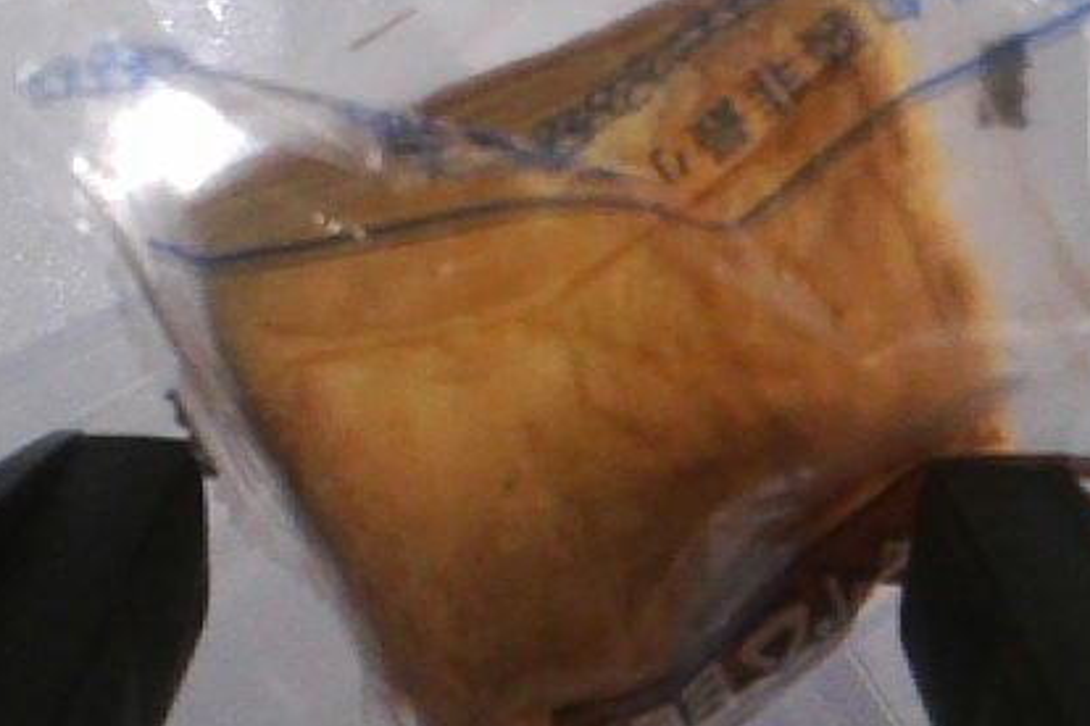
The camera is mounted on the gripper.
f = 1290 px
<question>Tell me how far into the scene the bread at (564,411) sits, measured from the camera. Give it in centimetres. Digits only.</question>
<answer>10.2</answer>
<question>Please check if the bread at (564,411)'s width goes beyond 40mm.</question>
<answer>Yes</answer>
